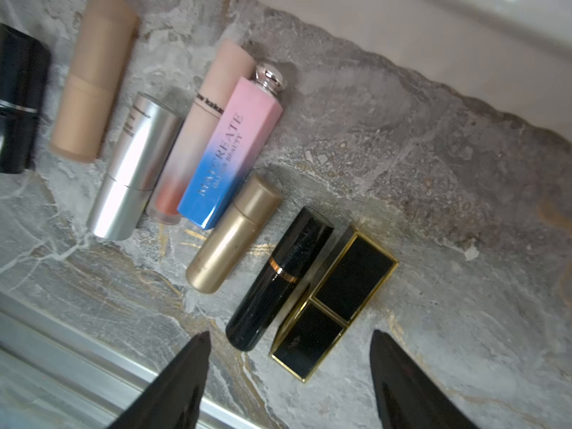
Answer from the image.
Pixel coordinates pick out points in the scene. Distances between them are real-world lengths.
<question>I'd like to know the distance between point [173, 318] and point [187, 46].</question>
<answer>Straight line: 15.3 centimetres.</answer>
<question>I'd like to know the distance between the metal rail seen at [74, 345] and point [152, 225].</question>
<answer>Straight line: 10.9 centimetres.</answer>
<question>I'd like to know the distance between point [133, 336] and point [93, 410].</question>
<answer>Straight line: 7.1 centimetres.</answer>
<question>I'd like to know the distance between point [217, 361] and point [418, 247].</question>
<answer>Straight line: 13.7 centimetres.</answer>
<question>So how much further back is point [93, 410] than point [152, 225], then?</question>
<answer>I'd say 2.9 centimetres.</answer>
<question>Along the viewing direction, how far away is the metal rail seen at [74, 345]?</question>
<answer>I'd estimate 17.7 centimetres.</answer>
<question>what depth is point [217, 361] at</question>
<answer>Somewhere near 15.6 centimetres.</answer>
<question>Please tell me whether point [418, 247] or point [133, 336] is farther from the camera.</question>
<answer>Point [133, 336] is more distant.</answer>
